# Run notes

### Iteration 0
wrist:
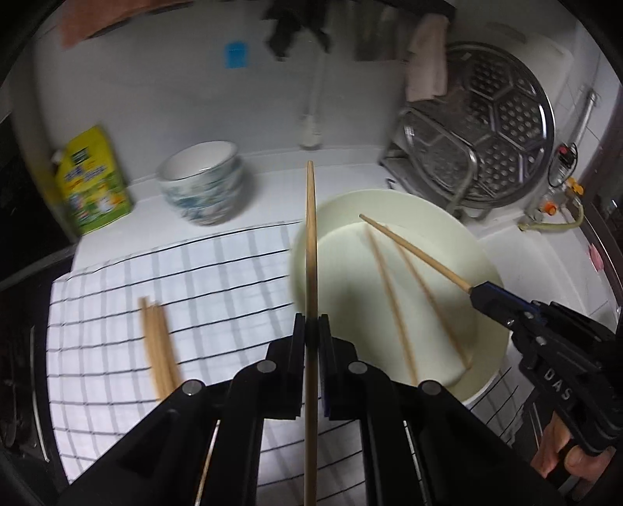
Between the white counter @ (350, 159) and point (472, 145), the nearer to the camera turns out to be point (472, 145).
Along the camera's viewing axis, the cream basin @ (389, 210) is 335 mm out.

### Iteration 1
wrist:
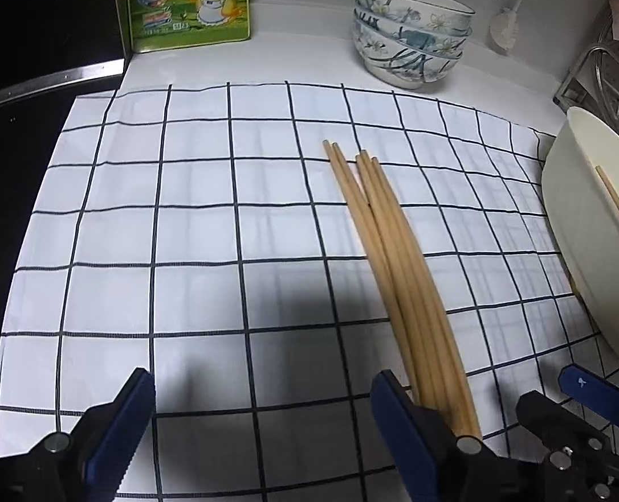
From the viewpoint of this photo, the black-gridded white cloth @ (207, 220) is 192 mm away.
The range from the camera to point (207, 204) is 198 mm.
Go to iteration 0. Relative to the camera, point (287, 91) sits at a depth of 320 mm.
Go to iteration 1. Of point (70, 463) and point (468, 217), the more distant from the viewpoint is point (468, 217).

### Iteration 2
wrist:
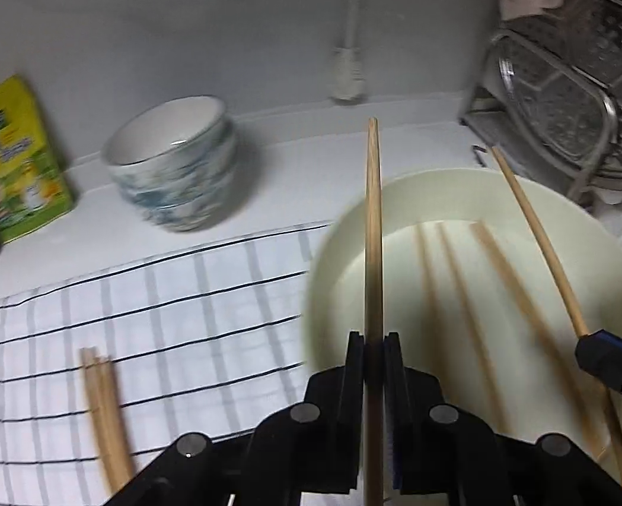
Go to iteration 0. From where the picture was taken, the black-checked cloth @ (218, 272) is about 291 mm away.
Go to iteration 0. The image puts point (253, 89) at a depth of 298 mm.
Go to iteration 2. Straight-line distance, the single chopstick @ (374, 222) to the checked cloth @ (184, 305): 199 mm.
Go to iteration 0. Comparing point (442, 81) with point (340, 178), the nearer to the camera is point (442, 81).
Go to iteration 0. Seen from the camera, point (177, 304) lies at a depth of 258 mm.
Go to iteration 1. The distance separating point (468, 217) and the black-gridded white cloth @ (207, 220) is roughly 183 mm.
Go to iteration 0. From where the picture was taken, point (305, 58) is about 276 mm away.
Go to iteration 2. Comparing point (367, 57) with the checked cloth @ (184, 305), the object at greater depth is point (367, 57).
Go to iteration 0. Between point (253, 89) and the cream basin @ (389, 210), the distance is 288 mm.
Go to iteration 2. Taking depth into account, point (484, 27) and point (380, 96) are 174 mm apart.
